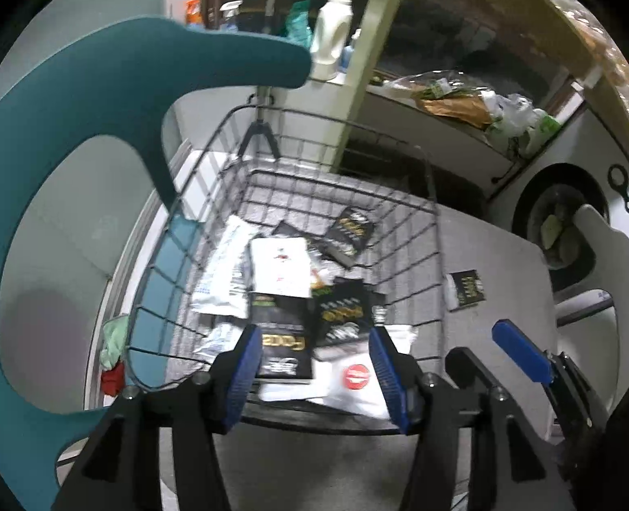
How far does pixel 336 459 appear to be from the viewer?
196 millimetres

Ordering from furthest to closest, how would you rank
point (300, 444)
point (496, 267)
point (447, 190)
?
point (447, 190), point (496, 267), point (300, 444)

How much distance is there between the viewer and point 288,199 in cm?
31.5

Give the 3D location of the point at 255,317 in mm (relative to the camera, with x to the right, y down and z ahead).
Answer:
(-39, 41, 159)

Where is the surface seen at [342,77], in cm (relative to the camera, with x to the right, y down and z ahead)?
(8.8, -56.7, 64.7)

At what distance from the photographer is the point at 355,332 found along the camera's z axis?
0.170m

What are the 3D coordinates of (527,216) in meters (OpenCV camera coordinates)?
(0.762, -0.149, 0.645)

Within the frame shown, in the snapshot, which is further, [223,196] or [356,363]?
[223,196]

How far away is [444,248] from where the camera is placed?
0.329 m

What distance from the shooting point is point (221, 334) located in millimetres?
203

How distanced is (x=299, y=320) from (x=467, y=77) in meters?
0.981

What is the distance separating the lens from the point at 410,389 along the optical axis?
0.242 feet

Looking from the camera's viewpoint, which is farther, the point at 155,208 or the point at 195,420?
the point at 155,208

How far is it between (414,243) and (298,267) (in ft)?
0.606

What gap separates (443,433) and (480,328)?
1.030 feet

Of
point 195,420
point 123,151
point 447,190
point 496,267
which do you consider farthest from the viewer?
point 447,190

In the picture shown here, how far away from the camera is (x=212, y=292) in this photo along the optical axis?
0.632 ft

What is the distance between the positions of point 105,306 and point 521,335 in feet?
2.969

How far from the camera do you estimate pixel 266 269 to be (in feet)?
0.683

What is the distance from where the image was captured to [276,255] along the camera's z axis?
220 millimetres

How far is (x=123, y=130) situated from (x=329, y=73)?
63.4 centimetres

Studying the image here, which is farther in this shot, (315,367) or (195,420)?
(315,367)

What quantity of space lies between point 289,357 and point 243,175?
0.256m
